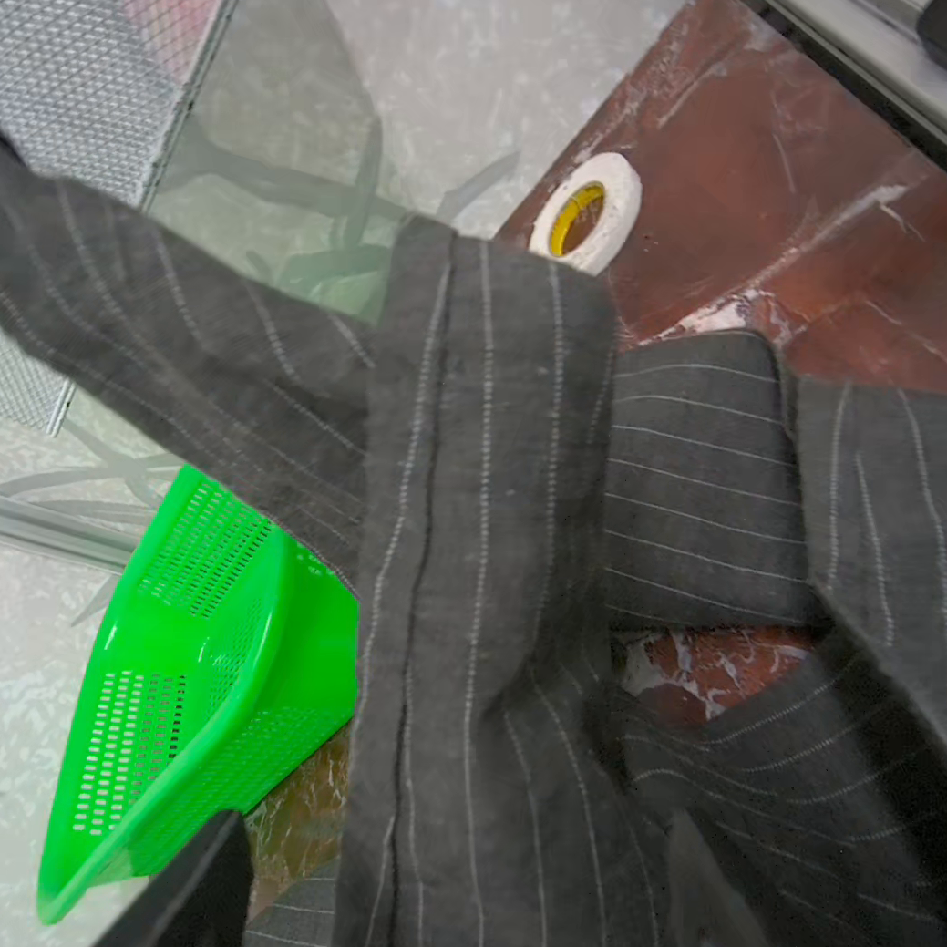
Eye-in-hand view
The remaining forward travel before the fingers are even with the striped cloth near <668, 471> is 0.129m.
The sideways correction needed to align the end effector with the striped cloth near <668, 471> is 0.073m right.
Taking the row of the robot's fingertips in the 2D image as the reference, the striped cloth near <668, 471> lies above it.
